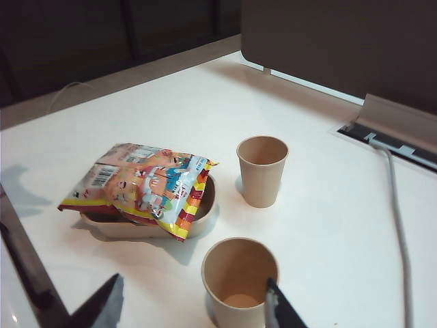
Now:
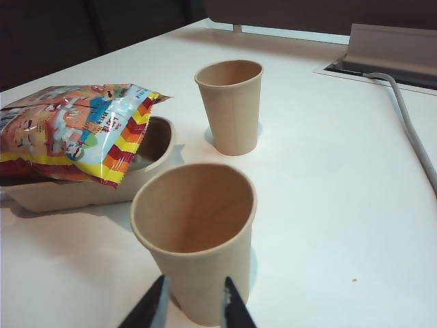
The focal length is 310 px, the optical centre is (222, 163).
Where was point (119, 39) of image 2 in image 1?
[147, 35]
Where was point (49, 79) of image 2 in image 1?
[103, 104]
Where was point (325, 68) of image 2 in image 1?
[339, 130]
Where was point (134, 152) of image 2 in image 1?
[194, 214]
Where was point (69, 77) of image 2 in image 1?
[120, 104]
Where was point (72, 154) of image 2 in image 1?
[155, 215]
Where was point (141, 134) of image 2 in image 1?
[199, 199]
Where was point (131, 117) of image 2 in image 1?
[192, 186]
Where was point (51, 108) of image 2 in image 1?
[139, 174]
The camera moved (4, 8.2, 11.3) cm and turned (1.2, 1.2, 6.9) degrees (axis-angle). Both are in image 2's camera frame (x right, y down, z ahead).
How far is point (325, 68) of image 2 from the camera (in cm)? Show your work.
Match in image 1: (339, 130)
Lens distortion: small
With the camera's turn undone = (339, 130) rotated by (-1.2, -1.2, -6.9) degrees = (327, 123)
Shift in y = 123 - 68 = 55 px
Pixels from centre = 123 - 163 = -40 px
Depth = (focal length * move down - pixels from centre * move ahead) / shift = (310 * 8.2 - (-40) * 11.3) / 55 = (2542 - (-452)) / 55 = 2994 / 55 = 54.4 cm
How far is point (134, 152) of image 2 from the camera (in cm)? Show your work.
Match in image 1: (194, 214)
Lens distortion: small
With the camera's turn undone = (194, 214) rotated by (-1.2, -1.2, -6.9) degrees = (194, 224)
Shift in y = 224 - 152 = 72 px
Pixels from centre = 224 - 163 = 61 px
Depth = (focal length * move down - pixels from centre * move ahead) / shift = (310 * 8.2 - 61 * 11.3) / 72 = (2542 - 689.3) / 72 = 1852.7 / 72 = 25.7 cm
